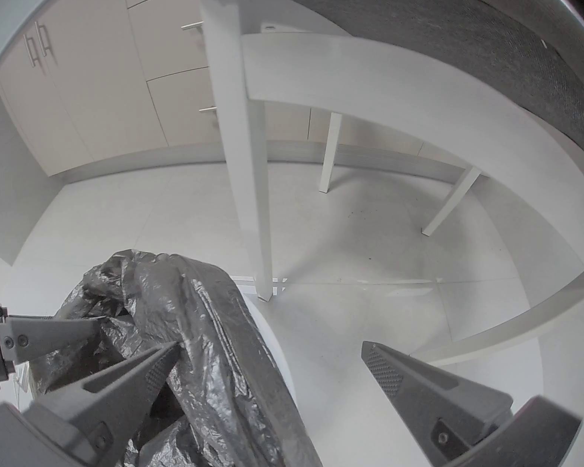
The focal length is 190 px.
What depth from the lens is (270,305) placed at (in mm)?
368

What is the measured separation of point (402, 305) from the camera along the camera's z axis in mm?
385

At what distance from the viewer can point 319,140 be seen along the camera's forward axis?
56.1 centimetres

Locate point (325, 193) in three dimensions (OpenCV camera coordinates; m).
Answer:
(0.102, -0.121, 0.581)

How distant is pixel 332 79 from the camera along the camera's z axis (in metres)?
0.084

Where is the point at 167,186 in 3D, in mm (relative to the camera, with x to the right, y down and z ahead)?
(-427, -172, 580)

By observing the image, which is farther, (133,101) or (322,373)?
(133,101)

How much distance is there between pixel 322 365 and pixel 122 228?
65.0cm

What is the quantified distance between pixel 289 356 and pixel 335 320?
113 millimetres

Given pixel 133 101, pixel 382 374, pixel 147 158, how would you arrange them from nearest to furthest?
pixel 382 374, pixel 133 101, pixel 147 158

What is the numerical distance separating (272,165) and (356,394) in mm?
679

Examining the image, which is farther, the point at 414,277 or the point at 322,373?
the point at 414,277

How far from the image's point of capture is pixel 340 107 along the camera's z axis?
0.095 m

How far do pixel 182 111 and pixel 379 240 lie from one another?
65.9 centimetres

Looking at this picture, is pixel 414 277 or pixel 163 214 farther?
pixel 163 214

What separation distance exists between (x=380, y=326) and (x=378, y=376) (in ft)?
1.095

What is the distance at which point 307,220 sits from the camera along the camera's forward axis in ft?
1.672

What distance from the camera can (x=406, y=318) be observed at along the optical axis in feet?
1.201

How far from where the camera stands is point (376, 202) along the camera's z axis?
0.576m

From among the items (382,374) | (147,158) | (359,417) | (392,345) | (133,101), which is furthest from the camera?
(147,158)

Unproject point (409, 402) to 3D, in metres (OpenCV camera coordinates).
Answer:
(0.047, 0.062, 0.052)

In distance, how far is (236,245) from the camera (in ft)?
1.475

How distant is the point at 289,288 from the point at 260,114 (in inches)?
13.21
